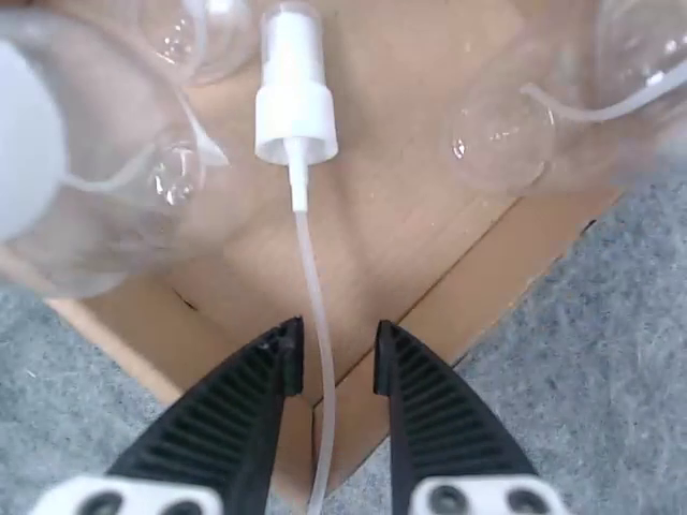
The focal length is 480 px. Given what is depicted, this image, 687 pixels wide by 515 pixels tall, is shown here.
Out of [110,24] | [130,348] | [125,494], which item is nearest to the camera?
[125,494]

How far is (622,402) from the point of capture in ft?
0.593

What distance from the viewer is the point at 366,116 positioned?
0.163 metres

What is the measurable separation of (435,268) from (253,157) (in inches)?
2.86

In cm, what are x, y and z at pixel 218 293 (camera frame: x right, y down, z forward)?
(-4.5, 1.2, 16.2)

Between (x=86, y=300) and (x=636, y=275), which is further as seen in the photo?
(x=636, y=275)

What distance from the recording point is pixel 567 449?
180 mm

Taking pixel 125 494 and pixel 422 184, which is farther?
pixel 422 184

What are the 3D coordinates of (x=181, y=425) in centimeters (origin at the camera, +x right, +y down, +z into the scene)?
(-3.2, 3.1, 9.1)

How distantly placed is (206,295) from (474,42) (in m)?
0.124

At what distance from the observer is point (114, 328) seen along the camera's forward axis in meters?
0.112

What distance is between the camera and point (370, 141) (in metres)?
0.164

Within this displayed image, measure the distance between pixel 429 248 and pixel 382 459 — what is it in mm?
77

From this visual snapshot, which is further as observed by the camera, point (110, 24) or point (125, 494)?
point (110, 24)

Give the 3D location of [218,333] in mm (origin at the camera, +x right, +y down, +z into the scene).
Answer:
(-45, 25, 159)

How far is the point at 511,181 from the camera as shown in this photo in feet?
0.552

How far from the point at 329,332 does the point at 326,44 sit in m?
0.097

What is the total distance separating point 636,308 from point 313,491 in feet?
0.436

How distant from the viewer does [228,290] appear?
162 millimetres

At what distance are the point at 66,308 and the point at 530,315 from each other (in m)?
0.144

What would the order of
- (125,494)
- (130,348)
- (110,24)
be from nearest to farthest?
(125,494) < (130,348) < (110,24)

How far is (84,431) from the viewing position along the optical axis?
161 mm

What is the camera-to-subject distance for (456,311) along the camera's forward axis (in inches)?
5.64
